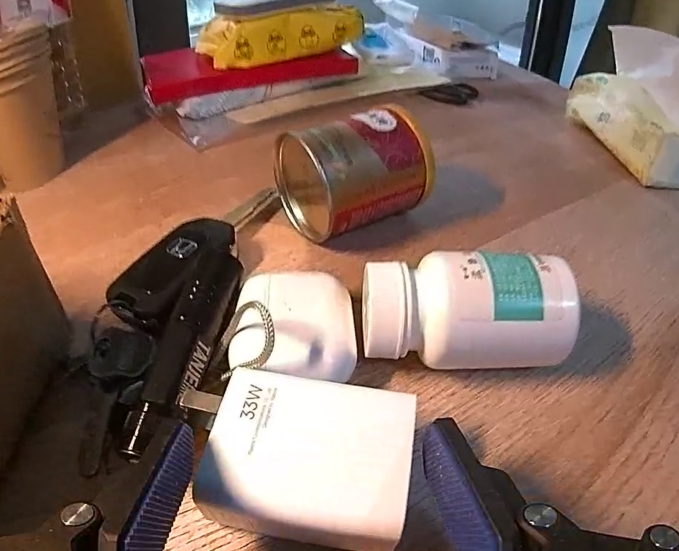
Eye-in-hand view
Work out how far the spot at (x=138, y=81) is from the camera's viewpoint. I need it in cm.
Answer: 39.0
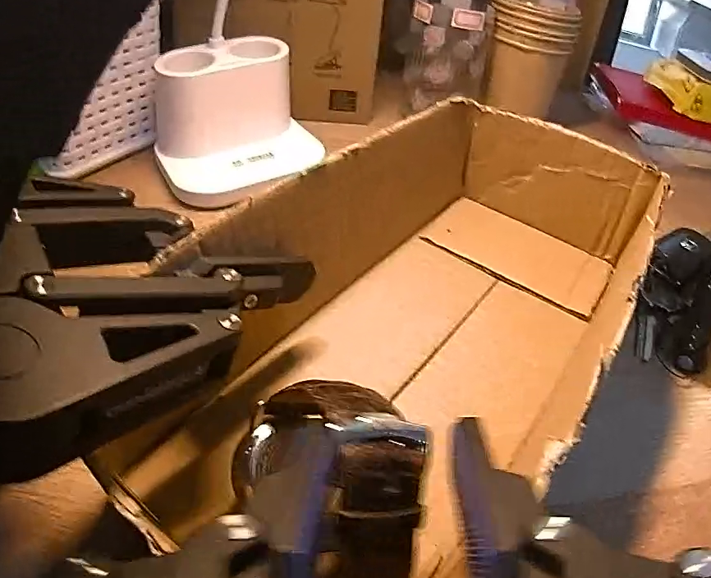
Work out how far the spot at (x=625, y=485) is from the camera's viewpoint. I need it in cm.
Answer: 17.5
